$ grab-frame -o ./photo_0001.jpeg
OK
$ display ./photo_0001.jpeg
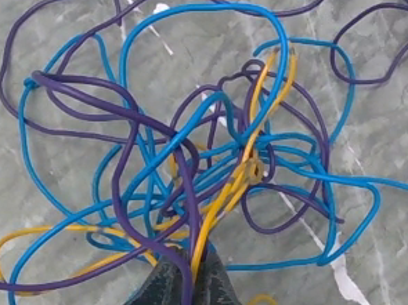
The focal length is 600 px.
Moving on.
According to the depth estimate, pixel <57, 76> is 24.3 cm from the camera.
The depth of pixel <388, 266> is 23.6 cm.
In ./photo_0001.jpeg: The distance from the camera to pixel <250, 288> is 22.7 cm.
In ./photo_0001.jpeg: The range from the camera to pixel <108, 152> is 23.8 cm.
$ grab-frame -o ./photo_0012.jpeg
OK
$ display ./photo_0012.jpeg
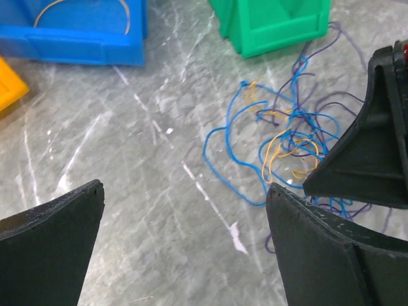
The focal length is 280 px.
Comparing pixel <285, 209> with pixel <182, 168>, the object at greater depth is pixel <182, 168>.
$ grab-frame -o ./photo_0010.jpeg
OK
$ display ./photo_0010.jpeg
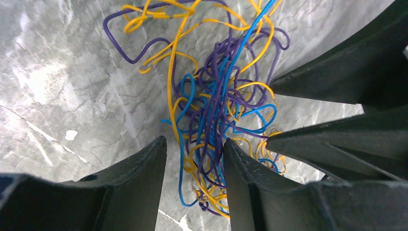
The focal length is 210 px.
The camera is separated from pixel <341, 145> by 12.1 cm.
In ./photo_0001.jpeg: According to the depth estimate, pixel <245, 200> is 23.7 cm from the camera.
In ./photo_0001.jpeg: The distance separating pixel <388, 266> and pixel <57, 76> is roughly 15.3 cm.
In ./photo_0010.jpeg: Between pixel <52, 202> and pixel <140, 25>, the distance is 11.5 cm.
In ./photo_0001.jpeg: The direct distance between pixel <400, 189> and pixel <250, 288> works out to 7.7 cm.
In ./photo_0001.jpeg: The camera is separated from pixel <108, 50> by 25.3 cm.
